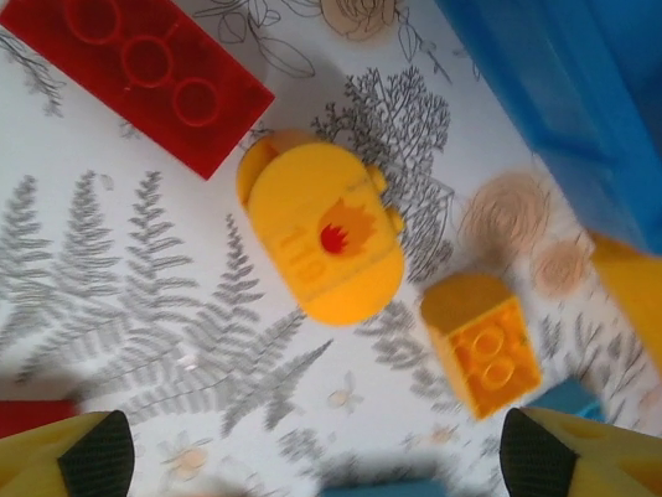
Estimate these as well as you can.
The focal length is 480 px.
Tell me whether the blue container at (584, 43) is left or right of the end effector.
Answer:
right
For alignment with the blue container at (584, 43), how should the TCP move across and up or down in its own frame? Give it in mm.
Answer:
right: 66 mm, up: 67 mm
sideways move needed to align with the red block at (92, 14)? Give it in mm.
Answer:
left: 56 mm
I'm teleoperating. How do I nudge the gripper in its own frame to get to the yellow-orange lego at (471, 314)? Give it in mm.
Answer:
right: 58 mm, down: 25 mm, forward: 81 mm
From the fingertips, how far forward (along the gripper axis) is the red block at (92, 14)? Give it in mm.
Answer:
around 66 mm
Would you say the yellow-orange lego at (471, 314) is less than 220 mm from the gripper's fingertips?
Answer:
yes
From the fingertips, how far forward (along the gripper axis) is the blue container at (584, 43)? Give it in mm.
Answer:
around 60 mm
